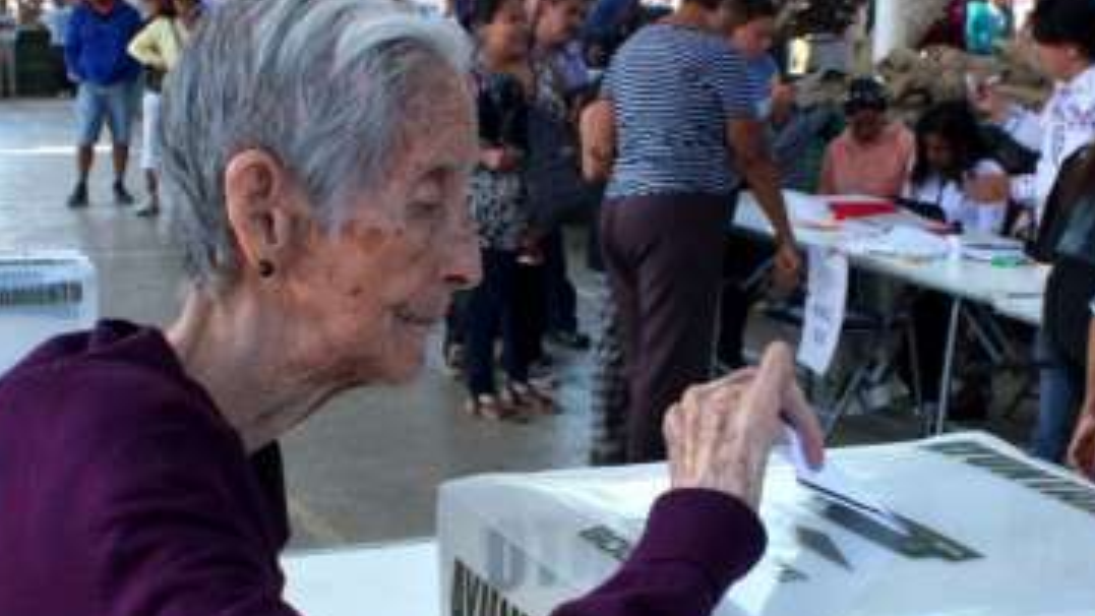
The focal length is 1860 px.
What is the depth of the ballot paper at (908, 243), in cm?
641.0
